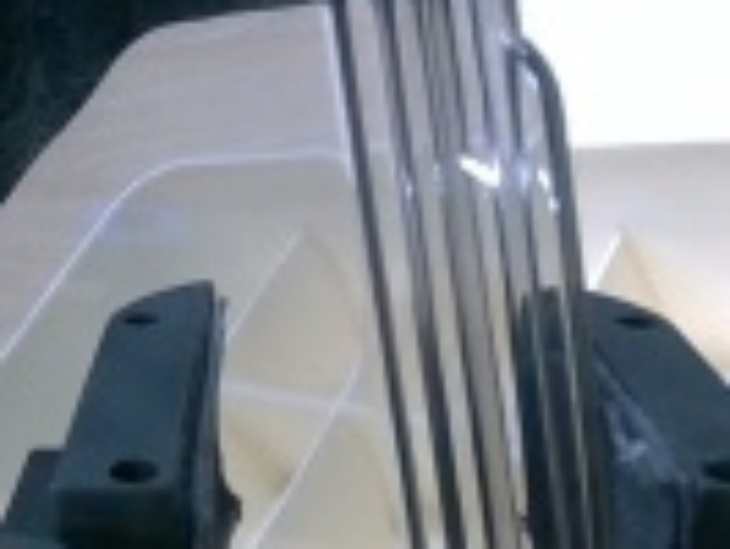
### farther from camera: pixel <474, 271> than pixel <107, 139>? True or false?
False

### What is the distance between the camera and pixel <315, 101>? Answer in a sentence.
In camera coordinates, pixel <315, 101> has a depth of 14.9 centimetres.

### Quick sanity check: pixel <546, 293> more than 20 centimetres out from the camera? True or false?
False

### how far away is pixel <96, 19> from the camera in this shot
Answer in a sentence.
The photo places pixel <96, 19> at a depth of 16.1 centimetres.

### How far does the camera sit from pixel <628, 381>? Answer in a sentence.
The distance between the lens and pixel <628, 381> is 8.9 centimetres.

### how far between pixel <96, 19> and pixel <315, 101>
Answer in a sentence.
In the real scene, pixel <96, 19> and pixel <315, 101> are separated by 3.6 centimetres, point to point.

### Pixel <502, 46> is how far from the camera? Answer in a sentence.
The scene depth at pixel <502, 46> is 8.6 centimetres.

